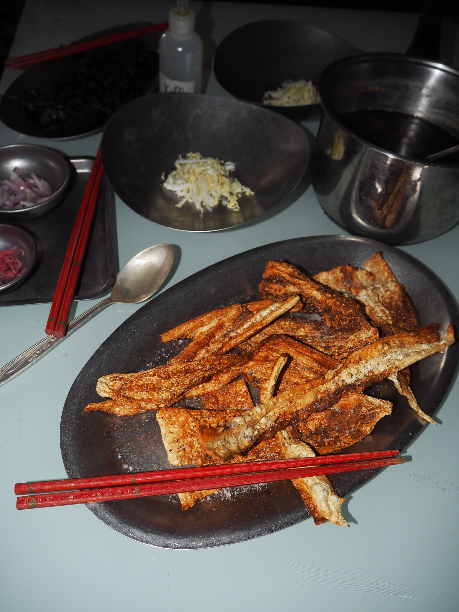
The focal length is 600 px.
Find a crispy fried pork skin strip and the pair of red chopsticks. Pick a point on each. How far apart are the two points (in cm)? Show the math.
Crispy fried pork skin strip: at (163, 381), depth ≈ 37.9 cm
Pair of red chopsticks: at (192, 477), depth ≈ 35.5 cm
Difference in the image plane ≈ 5.7 cm
Depth difference = 37.9 - 35.5 = 2.4 cm
Distance = sqrt(difference in the image plane^2 + depth difference^2) = sqrt(5.7^2 + 2.4^2) = 6.2 cm
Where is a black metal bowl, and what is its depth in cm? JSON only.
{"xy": [207, 136], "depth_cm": 53.0}
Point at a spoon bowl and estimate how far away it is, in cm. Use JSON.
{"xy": [142, 275], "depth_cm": 45.1}
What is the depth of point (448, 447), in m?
0.41
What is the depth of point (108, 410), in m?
0.38
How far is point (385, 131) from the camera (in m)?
0.47
